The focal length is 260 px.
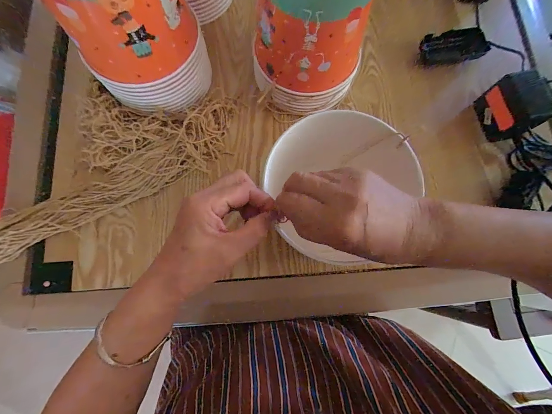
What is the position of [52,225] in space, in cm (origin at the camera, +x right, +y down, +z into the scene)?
(-31.0, 2.6, 36.3)

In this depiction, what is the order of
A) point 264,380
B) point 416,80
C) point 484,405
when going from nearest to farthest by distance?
1. point 484,405
2. point 264,380
3. point 416,80

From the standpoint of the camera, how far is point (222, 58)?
448mm

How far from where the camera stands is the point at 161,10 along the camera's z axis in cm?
28.6

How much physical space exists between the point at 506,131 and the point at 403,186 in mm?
257

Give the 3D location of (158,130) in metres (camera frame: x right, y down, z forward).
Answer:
(-0.171, -0.111, 0.381)

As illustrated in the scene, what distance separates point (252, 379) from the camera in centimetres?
27.9

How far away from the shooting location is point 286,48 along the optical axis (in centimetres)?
32.6

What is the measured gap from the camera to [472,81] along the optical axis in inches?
17.48

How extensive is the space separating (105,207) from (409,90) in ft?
1.70

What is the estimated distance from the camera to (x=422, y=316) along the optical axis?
1.09 meters

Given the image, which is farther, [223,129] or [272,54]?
[223,129]

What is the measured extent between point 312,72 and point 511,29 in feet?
1.46

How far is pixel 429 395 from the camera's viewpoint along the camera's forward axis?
0.25 m

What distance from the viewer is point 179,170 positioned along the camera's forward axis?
15.34 inches

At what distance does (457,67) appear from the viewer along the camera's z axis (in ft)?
1.49

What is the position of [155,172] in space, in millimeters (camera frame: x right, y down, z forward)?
(-172, -50, 377)

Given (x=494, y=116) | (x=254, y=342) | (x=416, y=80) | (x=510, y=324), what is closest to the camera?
(x=254, y=342)

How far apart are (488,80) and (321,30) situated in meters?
0.33

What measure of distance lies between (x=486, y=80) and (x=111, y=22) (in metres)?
0.55

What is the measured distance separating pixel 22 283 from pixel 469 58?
30.94 inches

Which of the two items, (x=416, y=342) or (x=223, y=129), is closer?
(x=416, y=342)

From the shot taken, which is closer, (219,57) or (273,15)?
(273,15)
